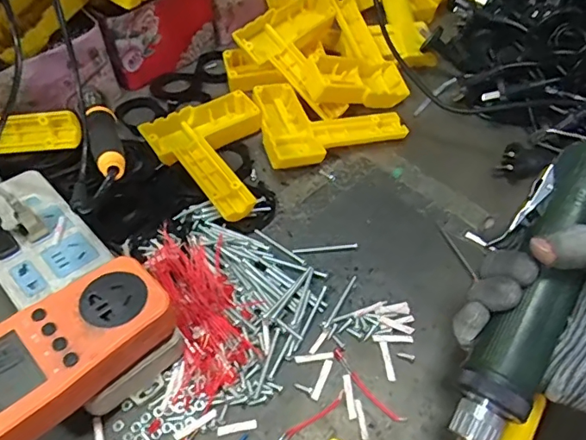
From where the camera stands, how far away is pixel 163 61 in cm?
58.0

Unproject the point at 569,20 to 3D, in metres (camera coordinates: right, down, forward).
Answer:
(0.308, -0.222, 0.551)

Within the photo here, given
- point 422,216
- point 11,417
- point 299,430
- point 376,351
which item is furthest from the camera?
point 422,216

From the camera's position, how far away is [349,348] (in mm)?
374

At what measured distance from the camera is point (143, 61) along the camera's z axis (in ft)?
1.828

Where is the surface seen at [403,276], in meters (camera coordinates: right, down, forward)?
(0.093, 0.048, 0.417)

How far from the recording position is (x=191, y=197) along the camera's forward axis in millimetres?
465

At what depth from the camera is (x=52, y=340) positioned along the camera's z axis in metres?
0.298

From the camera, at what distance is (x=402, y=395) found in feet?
1.164

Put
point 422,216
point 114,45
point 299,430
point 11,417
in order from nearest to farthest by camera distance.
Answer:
point 11,417, point 299,430, point 422,216, point 114,45

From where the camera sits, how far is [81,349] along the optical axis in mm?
295

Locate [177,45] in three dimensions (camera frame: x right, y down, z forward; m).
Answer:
(-0.135, -0.205, 0.581)

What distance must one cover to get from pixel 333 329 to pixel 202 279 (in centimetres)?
10.9

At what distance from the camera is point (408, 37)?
593 mm

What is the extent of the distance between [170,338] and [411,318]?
18.4cm

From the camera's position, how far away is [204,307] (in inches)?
14.56

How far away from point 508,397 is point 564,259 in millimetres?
82

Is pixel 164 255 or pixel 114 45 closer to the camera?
pixel 164 255

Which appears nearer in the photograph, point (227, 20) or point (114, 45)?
point (114, 45)

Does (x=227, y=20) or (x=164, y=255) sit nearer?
(x=164, y=255)

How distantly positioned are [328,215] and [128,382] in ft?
0.722

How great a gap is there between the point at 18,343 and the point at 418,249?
312 millimetres

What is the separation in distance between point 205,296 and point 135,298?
0.065 m
